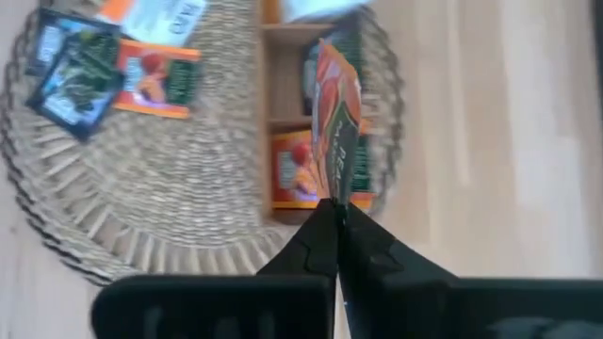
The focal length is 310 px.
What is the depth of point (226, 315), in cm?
3.6
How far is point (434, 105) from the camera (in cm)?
30.6
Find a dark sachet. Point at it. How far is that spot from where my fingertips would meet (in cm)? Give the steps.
Where the fingertips would meet: pixel (332, 222), depth ≈ 10.9 cm
Dark sachet: pixel (72, 98), depth ≈ 28.0 cm
Ahead = object depth - fingertip depth = 28.0 - 10.9 = 17.1 cm
Right of the fingertips ≈ -22.3 cm
Down from the fingertips ≈ -8.5 cm
Straight-line distance = sqrt(ahead^2 + right^2 + down^2) = sqrt(17.1^2 + (-22.3)^2 + (-8.5)^2) = 29.4 cm
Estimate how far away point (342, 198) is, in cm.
10.1
